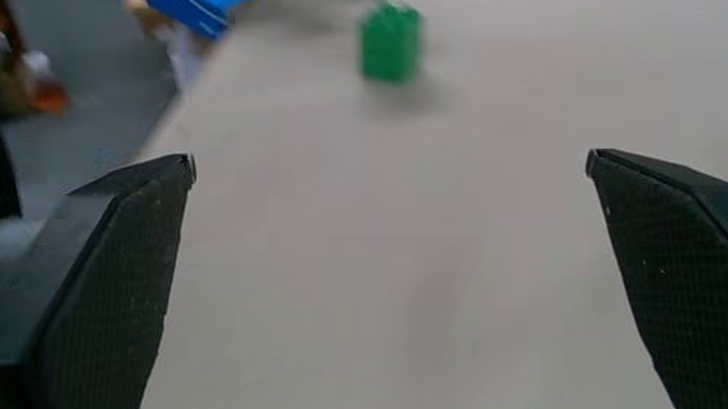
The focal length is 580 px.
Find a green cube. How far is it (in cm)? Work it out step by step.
Position in the image: (391, 41)
Edges: (391, 3), (391, 83)
Span in pixels = 83 - 3 = 80 px
Real span: about 4.9 cm
Depth = focal length * real span / span in pixels = 580 * 4.9 / 80 = 35.5 cm
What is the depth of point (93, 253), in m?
0.065
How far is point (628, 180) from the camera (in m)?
0.090
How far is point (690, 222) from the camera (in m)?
0.073
